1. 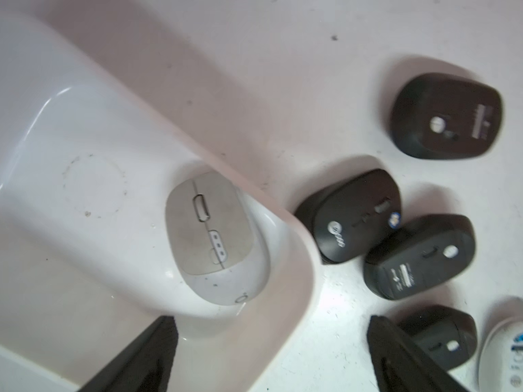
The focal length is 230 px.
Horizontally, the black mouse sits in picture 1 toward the right.
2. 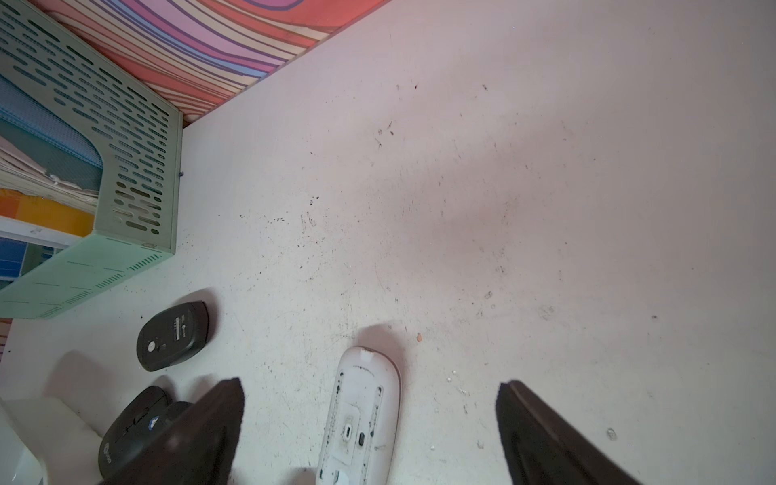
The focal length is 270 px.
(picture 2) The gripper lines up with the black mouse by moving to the left.
